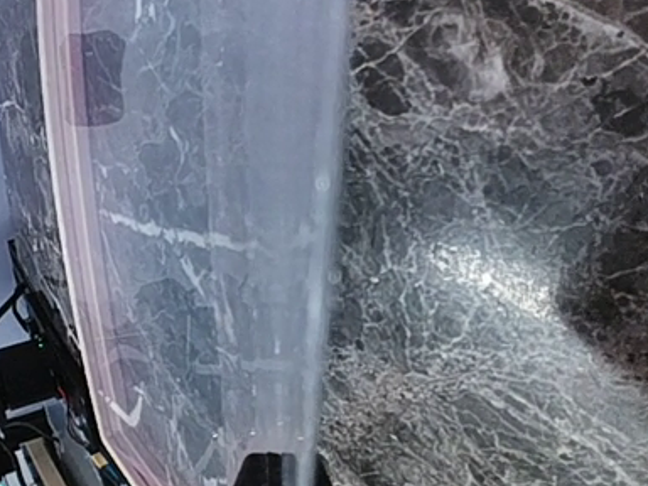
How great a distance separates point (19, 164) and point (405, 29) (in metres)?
0.476

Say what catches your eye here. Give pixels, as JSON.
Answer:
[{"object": "clear sheet", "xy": [243, 113]}]

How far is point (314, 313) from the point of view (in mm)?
167

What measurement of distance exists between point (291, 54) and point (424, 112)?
0.046 meters

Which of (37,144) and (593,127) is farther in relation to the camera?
(37,144)

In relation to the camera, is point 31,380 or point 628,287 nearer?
point 628,287

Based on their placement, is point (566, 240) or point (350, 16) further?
point (350, 16)

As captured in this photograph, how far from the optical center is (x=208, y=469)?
0.274 metres

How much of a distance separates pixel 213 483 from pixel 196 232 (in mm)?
141

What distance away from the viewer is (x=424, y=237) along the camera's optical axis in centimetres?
12.7

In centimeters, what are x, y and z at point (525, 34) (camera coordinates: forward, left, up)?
(9.4, -3.7, 3.6)

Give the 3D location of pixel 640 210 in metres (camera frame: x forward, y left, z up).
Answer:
(0.087, -0.053, 0.004)

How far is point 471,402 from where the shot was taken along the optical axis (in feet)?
0.420

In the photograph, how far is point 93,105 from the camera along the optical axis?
0.272 metres

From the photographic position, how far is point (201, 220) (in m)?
0.207

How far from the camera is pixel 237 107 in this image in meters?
0.170

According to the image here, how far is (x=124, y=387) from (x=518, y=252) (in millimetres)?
312

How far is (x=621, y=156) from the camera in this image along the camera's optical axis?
8.7 cm
